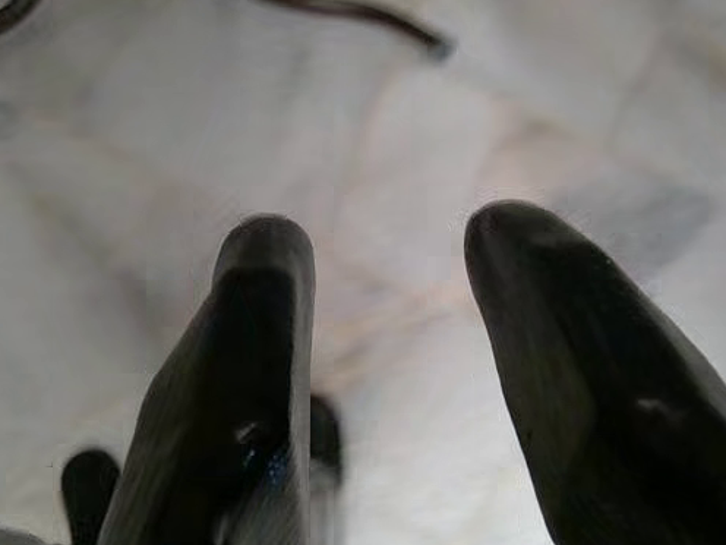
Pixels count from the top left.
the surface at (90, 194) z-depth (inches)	29.7
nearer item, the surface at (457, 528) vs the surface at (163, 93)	surface at (457, 528)
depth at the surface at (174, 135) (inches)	29.8
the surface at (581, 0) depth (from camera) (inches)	30.5
